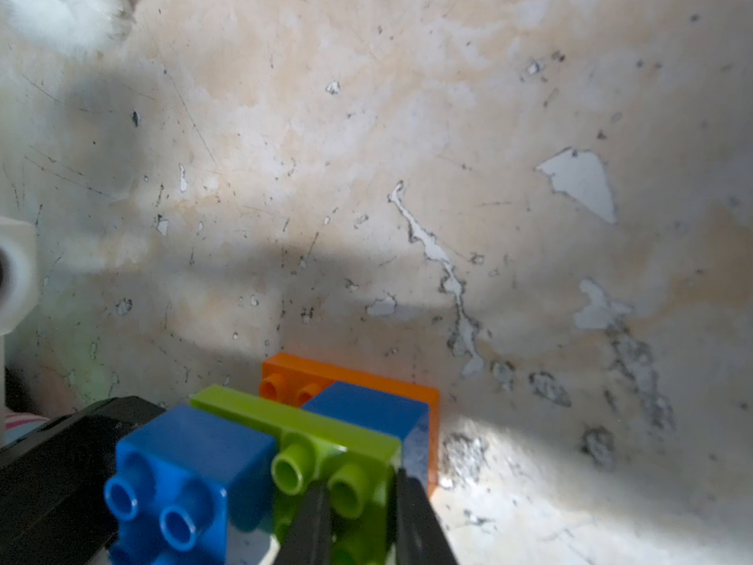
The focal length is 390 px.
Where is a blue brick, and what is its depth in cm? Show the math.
Location: (190, 488)
Endpoints: (105, 485), (255, 529)
Apparent size = √((255 − 105)² + (529 − 485)²) = 156 px
True size ≈ 3.7 cm
Distance = focal length × true size / apparent size = 390 × 3.7 / 156 = 9.2 cm
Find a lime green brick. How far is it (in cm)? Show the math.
Location: (330, 450)
Endpoints: (276, 535), (312, 413)
Apparent size = √((312 − 276)² + (535 − 413)²) = 127 px
True size ≈ 3.0 cm
Distance = focal length × true size / apparent size = 390 × 3.0 / 127 = 9.2 cm
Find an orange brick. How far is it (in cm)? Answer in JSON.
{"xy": [295, 377], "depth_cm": 12.3}
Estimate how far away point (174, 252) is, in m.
0.153
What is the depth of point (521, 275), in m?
0.095
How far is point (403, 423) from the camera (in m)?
0.097
